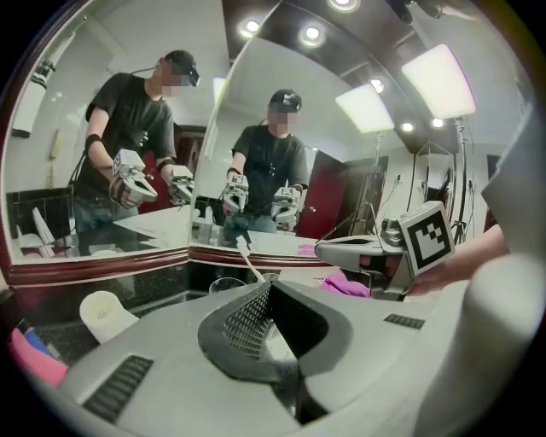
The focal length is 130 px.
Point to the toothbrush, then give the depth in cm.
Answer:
[249,262], 27.9 cm

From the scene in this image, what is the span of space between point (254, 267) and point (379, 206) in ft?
5.705

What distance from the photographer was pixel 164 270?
0.211 m

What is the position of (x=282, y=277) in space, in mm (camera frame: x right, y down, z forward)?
(35, 176, 342)

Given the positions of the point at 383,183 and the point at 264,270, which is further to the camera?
the point at 383,183

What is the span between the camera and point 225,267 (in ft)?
0.940

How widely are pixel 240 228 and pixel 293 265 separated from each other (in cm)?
65.0

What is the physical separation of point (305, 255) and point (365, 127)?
3.751 feet

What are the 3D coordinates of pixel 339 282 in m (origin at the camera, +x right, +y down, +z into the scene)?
(0.185, 0.179, 0.295)

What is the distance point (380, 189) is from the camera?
1334 mm

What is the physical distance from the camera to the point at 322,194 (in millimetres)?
1870

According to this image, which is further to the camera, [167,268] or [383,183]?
[383,183]

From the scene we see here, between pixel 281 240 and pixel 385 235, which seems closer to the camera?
pixel 385 235

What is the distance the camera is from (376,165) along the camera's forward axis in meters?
0.789

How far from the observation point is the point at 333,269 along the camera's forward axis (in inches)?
15.10

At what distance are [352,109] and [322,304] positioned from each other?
3.843 feet

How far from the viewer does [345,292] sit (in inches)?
10.62

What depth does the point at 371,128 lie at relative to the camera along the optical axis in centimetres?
75.2
